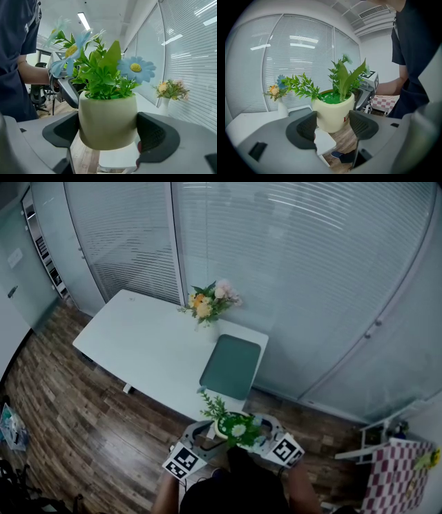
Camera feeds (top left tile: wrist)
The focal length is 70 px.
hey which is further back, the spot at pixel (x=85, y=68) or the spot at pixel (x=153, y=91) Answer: The spot at pixel (x=153, y=91)
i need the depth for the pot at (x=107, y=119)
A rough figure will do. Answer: Approximately 82 mm
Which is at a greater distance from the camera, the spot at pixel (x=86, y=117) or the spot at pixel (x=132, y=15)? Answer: The spot at pixel (x=132, y=15)
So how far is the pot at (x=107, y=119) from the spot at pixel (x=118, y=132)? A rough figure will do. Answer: Approximately 26 mm
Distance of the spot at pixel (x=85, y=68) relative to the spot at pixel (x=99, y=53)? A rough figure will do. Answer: Approximately 29 mm
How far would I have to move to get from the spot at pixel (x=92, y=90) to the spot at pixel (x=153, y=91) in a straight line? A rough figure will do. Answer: Approximately 980 mm
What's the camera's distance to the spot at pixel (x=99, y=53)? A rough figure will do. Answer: Approximately 90 mm
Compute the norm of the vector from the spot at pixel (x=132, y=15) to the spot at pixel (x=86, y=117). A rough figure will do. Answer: Approximately 2969 mm
